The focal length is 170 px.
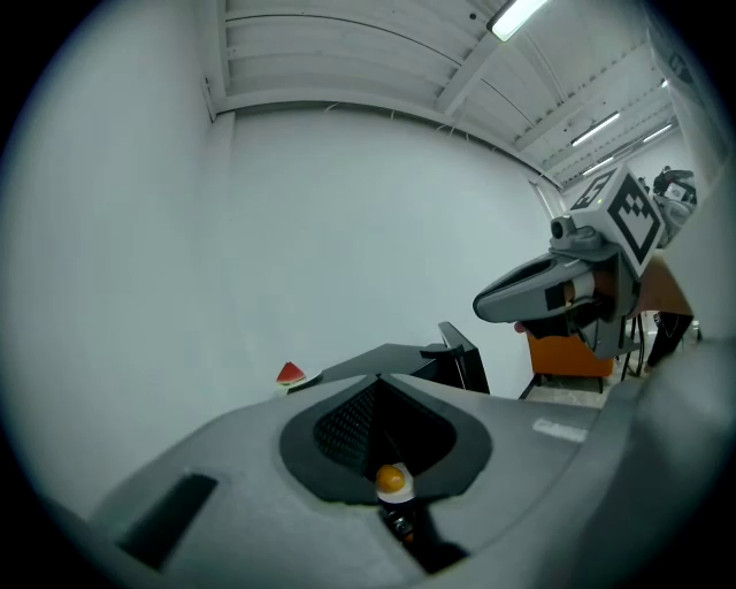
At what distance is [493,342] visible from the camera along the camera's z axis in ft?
3.28

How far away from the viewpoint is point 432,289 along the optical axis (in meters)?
0.90

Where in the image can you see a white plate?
(311, 376)

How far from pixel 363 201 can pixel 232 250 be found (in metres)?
0.68

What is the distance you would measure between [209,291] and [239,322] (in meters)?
0.18

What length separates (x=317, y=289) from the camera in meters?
0.70

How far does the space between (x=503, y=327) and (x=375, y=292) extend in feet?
3.27

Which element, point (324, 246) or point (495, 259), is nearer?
point (324, 246)

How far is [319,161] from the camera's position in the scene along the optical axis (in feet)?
2.77

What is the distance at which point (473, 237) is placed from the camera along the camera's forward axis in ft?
3.58

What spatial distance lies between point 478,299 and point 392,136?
1560 mm

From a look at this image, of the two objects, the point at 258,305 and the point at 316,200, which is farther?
the point at 316,200

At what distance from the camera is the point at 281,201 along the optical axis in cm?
72.5

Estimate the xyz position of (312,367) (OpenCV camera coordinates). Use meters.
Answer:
(-0.227, 0.292, 0.629)

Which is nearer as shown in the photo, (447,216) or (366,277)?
(366,277)

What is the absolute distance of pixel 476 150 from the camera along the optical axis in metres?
1.48

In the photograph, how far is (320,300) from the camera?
0.70m

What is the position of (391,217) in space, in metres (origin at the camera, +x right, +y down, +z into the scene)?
(0.115, -0.410, 0.902)
